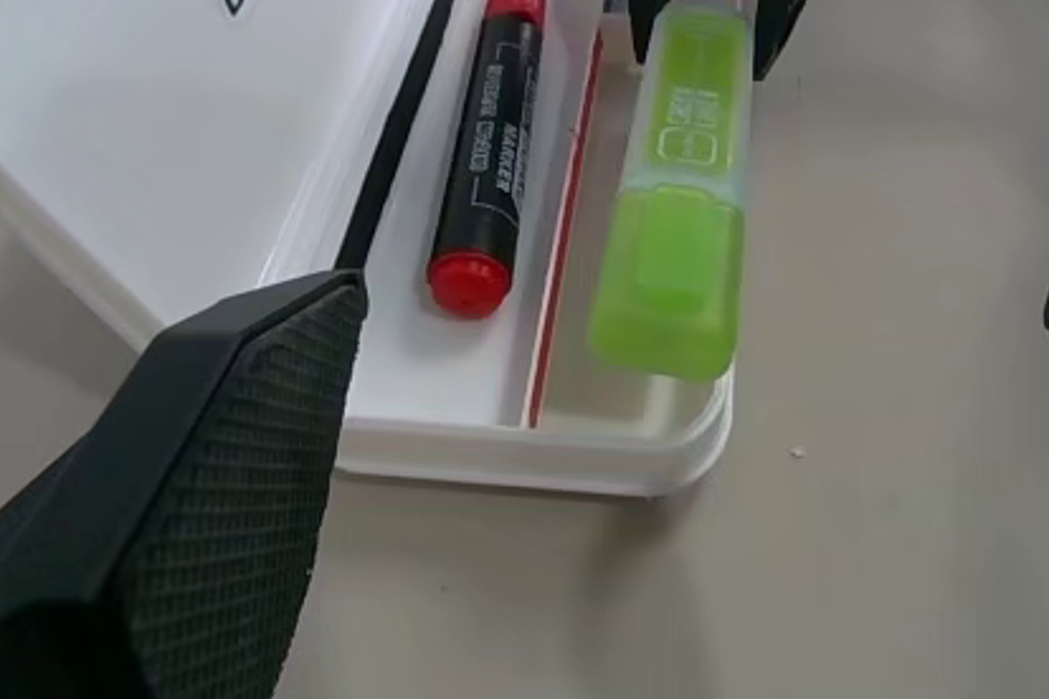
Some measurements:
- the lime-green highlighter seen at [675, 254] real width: 2.2 cm
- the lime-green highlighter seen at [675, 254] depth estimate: 16.8 cm
